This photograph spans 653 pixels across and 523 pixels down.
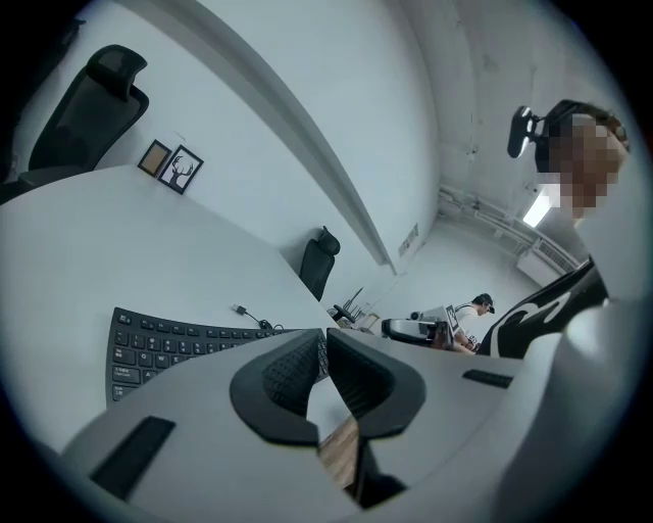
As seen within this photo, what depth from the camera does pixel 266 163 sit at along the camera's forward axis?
0.751m

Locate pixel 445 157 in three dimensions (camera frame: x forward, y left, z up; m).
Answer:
(1.547, -1.614, 1.387)

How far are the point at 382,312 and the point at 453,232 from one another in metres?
2.061

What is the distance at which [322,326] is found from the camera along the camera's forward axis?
1.771ft

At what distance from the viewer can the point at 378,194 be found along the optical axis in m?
1.251

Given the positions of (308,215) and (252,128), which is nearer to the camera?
(252,128)

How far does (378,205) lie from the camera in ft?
4.360

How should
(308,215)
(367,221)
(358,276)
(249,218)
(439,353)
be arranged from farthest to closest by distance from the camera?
(358,276), (367,221), (308,215), (249,218), (439,353)

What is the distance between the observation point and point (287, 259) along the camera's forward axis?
3.824 ft

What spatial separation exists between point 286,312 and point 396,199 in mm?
1536

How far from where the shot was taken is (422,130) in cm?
116.3

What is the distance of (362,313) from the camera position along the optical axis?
255.9 cm

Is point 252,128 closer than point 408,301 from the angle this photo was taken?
Yes

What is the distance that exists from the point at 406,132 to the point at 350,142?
2.413ft

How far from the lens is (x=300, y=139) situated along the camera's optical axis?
0.773 meters

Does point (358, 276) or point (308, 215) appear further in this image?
point (358, 276)

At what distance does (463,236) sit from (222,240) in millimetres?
3503

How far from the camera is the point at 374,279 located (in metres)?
2.327

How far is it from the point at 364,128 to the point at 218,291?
1211mm

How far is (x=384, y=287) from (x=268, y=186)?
8.179 ft

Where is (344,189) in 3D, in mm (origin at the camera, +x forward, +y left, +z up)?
(1144, -143, 555)

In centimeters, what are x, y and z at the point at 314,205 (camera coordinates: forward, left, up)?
(108.1, 8.3, 39.4)

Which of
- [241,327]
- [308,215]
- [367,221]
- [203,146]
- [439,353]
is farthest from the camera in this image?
[367,221]
